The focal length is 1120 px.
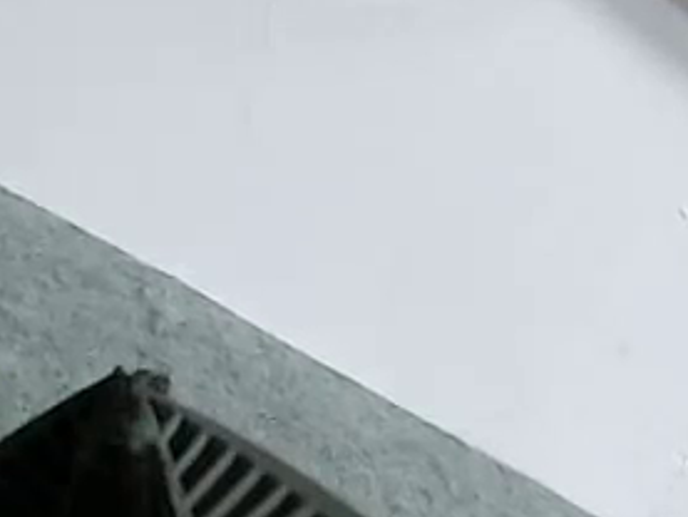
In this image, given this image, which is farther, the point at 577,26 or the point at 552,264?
the point at 552,264

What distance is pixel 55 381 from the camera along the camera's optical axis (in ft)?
1.216

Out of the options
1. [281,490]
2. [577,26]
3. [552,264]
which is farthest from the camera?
[552,264]

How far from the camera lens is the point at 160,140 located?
0.456 meters

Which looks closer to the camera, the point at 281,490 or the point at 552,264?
the point at 281,490

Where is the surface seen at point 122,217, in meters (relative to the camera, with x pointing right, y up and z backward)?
(-0.094, 0.018, -0.470)

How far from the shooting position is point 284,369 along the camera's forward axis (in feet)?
1.626

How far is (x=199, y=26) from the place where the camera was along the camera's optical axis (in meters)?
0.434

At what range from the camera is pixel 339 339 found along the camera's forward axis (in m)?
0.524

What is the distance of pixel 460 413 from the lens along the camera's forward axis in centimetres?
56.1

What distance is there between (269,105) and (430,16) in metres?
0.073

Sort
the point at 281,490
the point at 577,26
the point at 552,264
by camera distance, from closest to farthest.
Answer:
the point at 281,490 → the point at 577,26 → the point at 552,264

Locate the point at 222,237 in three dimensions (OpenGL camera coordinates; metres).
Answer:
(-0.053, 0.009, -0.485)

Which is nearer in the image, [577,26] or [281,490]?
[281,490]

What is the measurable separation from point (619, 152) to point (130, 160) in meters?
0.211

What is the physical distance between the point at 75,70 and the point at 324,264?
142 mm

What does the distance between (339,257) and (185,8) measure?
13.4 cm

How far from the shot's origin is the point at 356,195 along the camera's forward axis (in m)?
0.487

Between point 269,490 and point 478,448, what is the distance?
1.557 feet

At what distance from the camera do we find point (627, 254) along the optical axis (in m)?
0.531

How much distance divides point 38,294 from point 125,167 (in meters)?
0.078

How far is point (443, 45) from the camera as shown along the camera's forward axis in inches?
18.12

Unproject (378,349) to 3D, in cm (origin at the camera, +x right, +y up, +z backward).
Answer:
(1.6, -4.3, -53.2)
